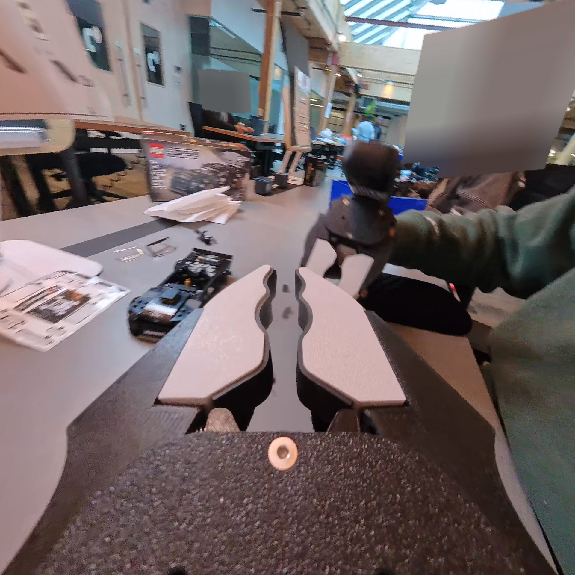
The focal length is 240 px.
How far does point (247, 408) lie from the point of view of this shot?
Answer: about 7.3 cm
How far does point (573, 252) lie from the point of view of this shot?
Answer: about 29.2 cm
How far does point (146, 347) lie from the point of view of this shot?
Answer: about 24.7 cm
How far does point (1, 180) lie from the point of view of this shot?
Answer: about 139.3 cm
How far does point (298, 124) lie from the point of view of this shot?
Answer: about 115.0 cm
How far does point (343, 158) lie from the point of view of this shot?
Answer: about 20.1 cm
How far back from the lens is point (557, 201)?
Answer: about 30.8 cm
